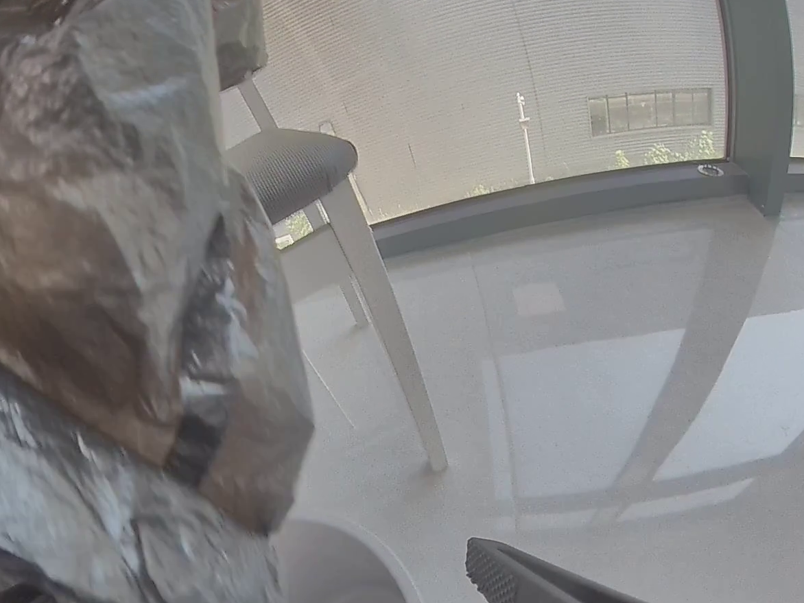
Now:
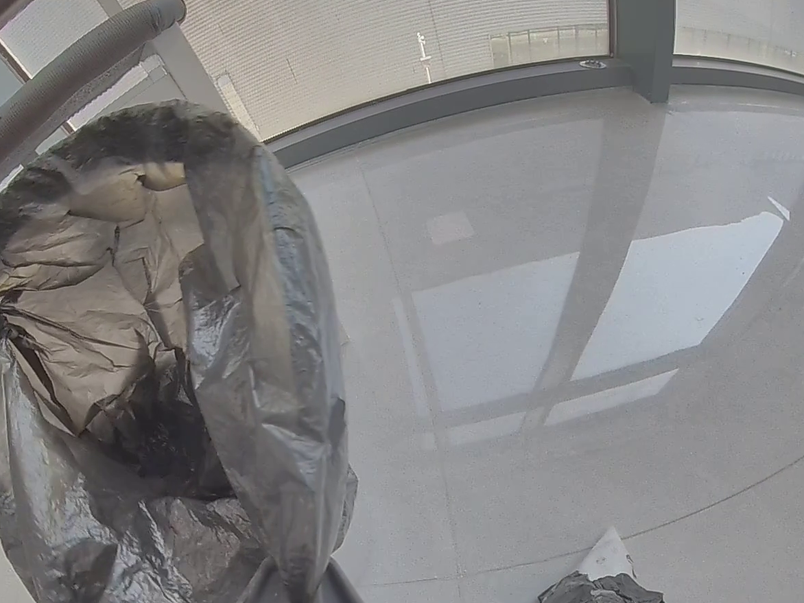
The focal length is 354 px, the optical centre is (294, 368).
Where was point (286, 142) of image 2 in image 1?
[401, 227]
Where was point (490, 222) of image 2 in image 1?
[602, 355]
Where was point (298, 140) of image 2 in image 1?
[413, 227]
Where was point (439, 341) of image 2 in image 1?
[537, 484]
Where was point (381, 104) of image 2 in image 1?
[497, 200]
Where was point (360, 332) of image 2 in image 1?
[459, 459]
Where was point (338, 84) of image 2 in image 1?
[455, 175]
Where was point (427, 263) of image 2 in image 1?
[534, 394]
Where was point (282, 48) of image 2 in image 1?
[403, 134]
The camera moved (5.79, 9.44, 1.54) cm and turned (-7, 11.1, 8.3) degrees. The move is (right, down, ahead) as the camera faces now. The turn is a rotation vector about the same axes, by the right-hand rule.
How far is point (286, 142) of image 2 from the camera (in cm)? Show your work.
Match in image 1: (401, 227)
Lens distortion: too large to triangulate
Depth ≈ 78.8 cm
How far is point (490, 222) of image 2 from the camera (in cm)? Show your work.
Match in image 1: (602, 355)
Lens distortion: too large to triangulate
Depth ≈ 50.6 cm
